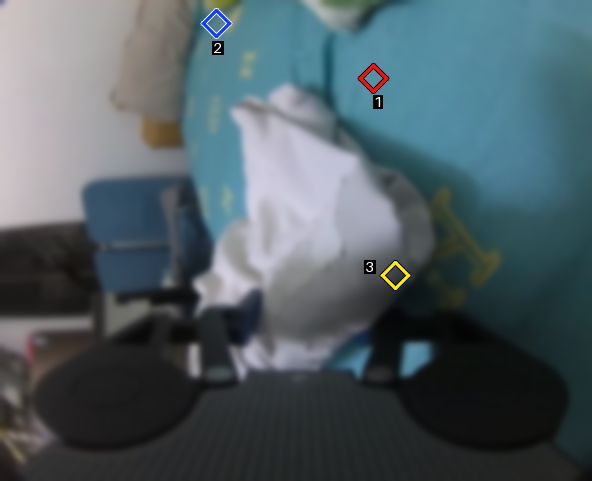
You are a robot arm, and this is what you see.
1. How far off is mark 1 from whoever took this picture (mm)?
137
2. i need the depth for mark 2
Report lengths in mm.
529
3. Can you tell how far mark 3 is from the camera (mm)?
88
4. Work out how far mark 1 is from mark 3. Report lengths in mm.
113
